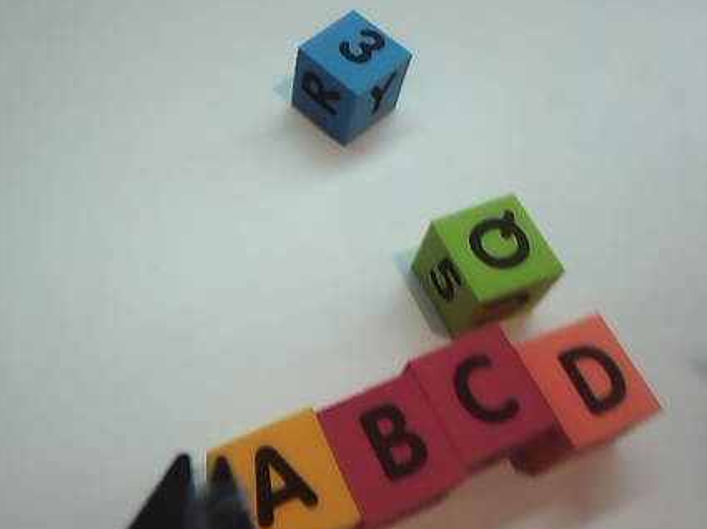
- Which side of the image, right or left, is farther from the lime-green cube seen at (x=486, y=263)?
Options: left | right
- left
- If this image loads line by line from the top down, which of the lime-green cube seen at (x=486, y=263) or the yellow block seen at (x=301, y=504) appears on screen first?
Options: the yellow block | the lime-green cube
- the lime-green cube
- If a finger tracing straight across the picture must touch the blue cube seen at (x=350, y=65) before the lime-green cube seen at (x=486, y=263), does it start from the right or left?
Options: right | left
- left
